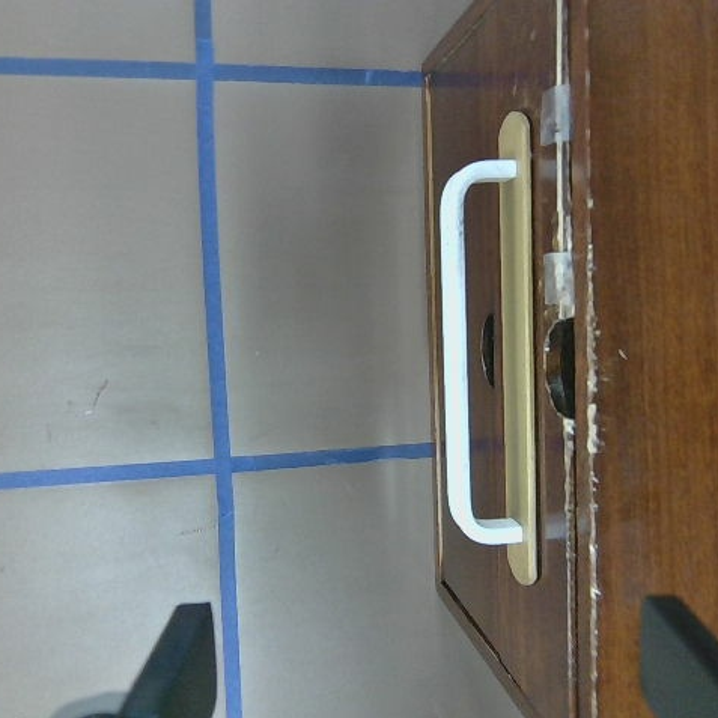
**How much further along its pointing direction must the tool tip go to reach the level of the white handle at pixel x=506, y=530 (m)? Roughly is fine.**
About 0.14 m

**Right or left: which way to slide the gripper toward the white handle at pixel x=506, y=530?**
Right

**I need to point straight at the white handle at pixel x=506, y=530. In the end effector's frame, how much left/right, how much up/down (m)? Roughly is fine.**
0.05 m to the right, 0.03 m down

